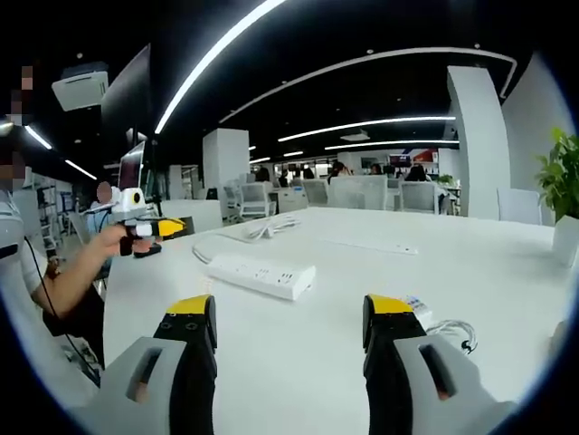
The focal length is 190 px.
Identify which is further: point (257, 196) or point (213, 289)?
point (257, 196)

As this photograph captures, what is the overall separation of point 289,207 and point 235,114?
112.51 inches

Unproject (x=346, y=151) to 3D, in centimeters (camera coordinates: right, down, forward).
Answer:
(160.3, -182.6, 498.0)

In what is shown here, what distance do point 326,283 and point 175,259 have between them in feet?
1.34

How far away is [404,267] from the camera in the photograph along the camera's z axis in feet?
1.11

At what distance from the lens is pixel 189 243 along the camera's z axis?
60.5cm

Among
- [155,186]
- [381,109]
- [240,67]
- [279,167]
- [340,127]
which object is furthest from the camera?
[279,167]

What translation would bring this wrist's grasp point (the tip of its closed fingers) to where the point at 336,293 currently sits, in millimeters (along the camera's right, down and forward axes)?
(65, 69, 162)

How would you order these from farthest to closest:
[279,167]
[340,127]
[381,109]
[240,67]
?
[279,167]
[340,127]
[381,109]
[240,67]

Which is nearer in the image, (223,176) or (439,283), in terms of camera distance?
(439,283)

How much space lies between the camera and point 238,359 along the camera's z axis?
16.5 cm

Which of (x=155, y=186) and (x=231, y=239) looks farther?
(x=155, y=186)

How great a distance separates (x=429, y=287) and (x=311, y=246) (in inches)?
12.83

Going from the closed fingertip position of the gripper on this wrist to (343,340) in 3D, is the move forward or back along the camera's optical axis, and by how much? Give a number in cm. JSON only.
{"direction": "forward", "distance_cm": 5.9}

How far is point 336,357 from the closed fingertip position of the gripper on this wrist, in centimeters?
11.1

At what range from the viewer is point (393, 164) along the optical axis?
184.31 inches

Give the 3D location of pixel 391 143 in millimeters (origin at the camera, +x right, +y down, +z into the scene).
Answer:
(2875, -2076, 4586)

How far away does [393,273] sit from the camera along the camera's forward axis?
0.33 m

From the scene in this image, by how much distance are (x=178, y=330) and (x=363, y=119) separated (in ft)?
17.24

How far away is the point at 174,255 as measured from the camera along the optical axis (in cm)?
49.5

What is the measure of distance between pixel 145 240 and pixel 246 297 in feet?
0.77

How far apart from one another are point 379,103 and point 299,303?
4468mm

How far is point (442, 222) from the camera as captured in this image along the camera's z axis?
24.47 inches

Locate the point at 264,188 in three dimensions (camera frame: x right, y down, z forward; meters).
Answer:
(-0.385, -0.430, 2.901)

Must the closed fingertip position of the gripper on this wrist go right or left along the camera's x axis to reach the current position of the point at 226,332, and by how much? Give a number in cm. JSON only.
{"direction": "left", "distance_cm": 9.4}

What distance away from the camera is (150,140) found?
55.81 inches

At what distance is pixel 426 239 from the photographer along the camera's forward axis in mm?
467
